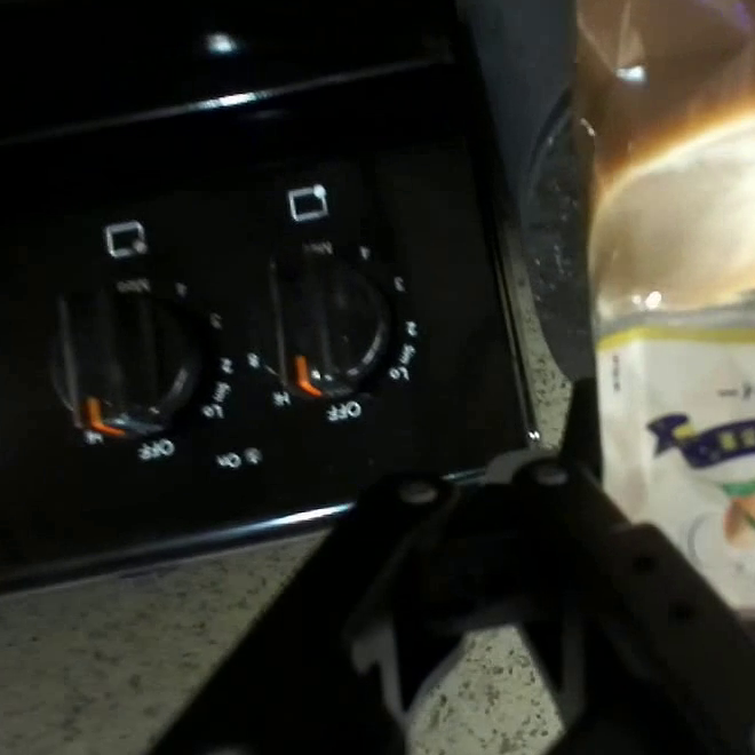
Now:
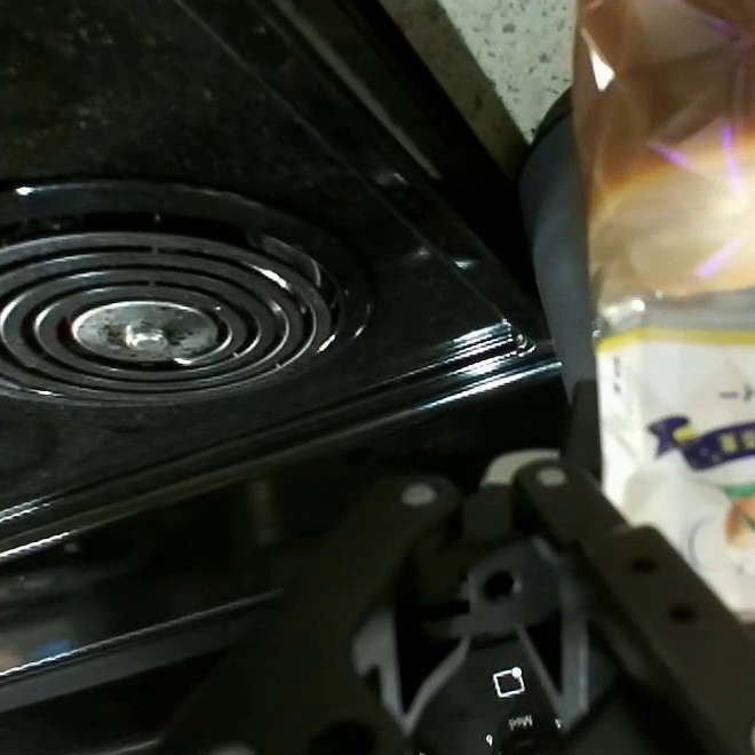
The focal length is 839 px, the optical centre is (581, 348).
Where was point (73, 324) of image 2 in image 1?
out of view
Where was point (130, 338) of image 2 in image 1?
out of view
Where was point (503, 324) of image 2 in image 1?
out of view
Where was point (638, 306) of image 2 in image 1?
moved
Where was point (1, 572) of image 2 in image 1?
out of view
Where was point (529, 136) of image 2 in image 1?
out of view
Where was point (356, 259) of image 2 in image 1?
out of view
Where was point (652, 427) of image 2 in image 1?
moved
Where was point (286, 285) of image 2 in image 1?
out of view
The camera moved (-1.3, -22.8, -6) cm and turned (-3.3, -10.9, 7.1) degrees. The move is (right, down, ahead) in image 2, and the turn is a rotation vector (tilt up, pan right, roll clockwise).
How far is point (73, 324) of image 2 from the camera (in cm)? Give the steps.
Match in image 1: out of view, so can't triangulate
Depth ≈ 32.8 cm
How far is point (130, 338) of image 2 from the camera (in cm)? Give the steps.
Match in image 1: out of view, so can't triangulate
Depth ≈ 34.0 cm
